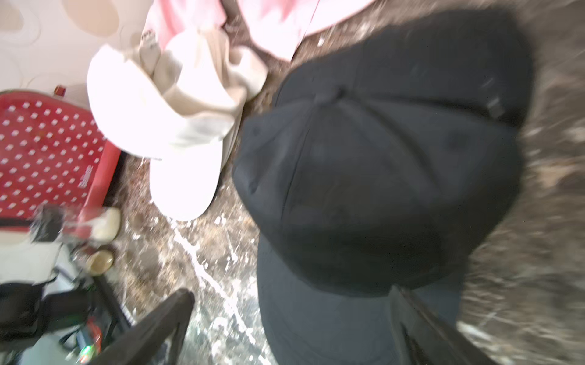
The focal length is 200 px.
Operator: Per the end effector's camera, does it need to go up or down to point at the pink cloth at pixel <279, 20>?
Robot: up
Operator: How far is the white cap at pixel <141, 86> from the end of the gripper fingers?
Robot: 23.0 cm
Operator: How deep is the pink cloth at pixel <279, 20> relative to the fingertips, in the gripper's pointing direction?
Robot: 23.4 cm
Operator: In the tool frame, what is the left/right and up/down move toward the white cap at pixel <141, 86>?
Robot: left 15.1 cm, then up 7.6 cm
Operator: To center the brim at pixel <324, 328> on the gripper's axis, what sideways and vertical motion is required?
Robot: right 2.6 cm, then down 9.1 cm
